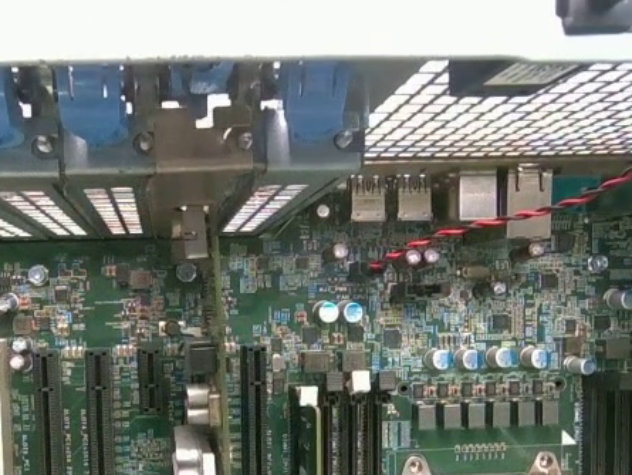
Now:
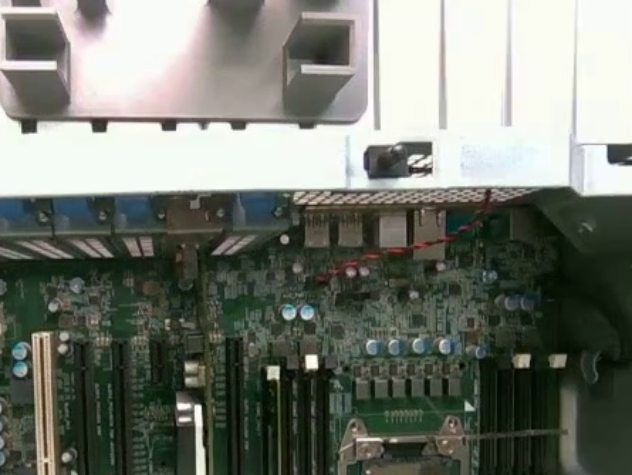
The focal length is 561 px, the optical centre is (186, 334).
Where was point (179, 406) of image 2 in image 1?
[180, 449]
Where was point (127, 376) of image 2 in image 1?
[106, 398]
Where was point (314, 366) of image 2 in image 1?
[365, 386]
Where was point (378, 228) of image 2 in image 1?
[456, 193]
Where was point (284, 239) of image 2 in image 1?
[323, 211]
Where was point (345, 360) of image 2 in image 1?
[403, 377]
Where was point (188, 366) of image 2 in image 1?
[193, 391]
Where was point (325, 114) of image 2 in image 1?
hidden
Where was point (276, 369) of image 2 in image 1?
[312, 390]
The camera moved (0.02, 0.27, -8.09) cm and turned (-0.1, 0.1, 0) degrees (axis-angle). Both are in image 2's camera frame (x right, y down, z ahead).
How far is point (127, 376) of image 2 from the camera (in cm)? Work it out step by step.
Same point in image 1: (106, 398)
Lens distortion: small
Without the rotation = (106, 398) rotated by (0.1, -0.1, 0) degrees = (105, 397)
Parallax in x = 105 - 127 = -22 px
Pixels from centre = 105 - 186 = -81 px
Depth = (focal length * move right - pixels from centre * move ahead) / parallax = (561 * 0.02 - (-81) * (-8.09)) / (-22) = (11.22 - 655.29) / (-22) = -644.07 / (-22) = 29.3 cm
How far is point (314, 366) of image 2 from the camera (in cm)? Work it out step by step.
Same point in image 1: (365, 386)
Lens distortion: small
Without the rotation = (365, 386) rotated by (0.1, -0.1, 0) degrees = (364, 385)
Parallax in x = 364 - 314 = 50 px
Pixels from centre = 364 - 186 = 178 px
Depth = (focal length * move right - pixels from centre * move ahead) / parallax = (561 * 0.02 - 178 * (-8.09)) / 50 = (11.22 - (-1440.02)) / 50 = 1451.24 / 50 = 29.0 cm
